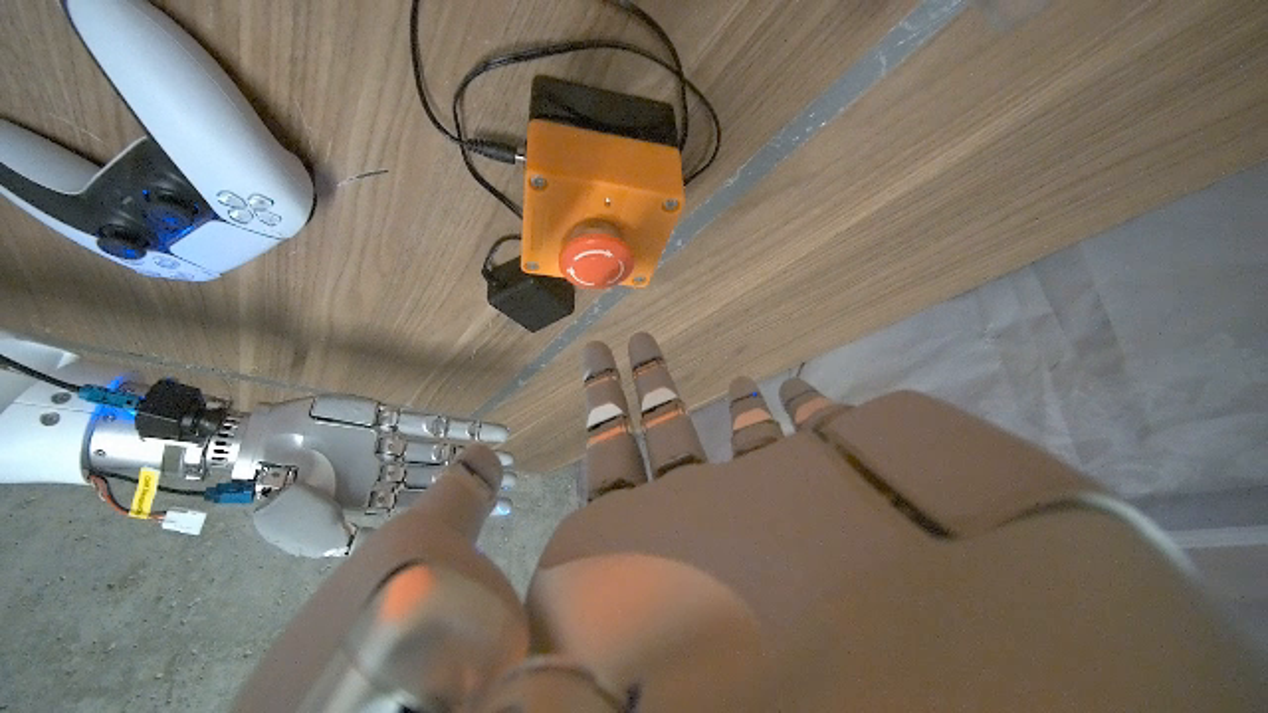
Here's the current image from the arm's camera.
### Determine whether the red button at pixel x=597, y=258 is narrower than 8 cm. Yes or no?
yes

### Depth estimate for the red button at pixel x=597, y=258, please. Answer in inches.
approximately 9.0 in

